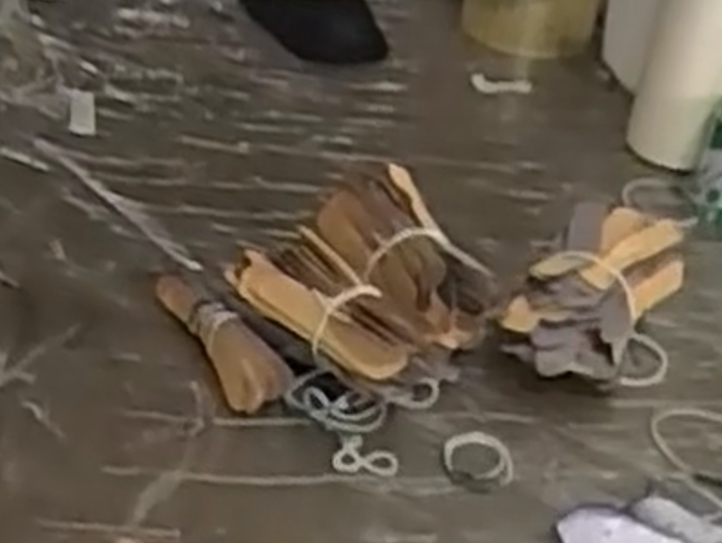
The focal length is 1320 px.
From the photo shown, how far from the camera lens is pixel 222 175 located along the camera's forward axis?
0.789m

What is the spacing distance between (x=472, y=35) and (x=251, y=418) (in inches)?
19.20

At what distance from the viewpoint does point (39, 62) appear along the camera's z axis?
2.793 feet

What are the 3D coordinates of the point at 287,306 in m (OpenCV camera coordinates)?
(-0.034, 0.016, 0.617)

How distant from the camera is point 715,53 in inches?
33.11

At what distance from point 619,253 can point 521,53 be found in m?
0.365

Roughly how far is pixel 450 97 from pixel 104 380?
1.295 feet

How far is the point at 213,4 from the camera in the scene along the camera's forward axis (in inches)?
39.03

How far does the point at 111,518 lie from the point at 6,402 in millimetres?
86

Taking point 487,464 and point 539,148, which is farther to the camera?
point 539,148

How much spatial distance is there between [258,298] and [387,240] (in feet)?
0.255

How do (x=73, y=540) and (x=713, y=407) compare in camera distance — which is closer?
(x=73, y=540)

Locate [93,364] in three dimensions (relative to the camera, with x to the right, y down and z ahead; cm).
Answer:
(-12.5, 4.3, 61.8)

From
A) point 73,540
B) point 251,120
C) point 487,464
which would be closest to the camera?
point 73,540

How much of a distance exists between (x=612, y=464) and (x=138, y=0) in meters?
0.545

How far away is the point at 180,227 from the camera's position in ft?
2.394

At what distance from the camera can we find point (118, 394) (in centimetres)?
60.0

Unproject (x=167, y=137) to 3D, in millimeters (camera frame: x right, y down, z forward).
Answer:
(-121, -84, 820)

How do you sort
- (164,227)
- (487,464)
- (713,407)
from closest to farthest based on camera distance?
(487,464), (713,407), (164,227)

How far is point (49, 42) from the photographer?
88.3 cm

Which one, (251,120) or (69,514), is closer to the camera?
(69,514)

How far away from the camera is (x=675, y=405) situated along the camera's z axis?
2.165 feet

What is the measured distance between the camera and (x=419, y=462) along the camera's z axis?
0.597m
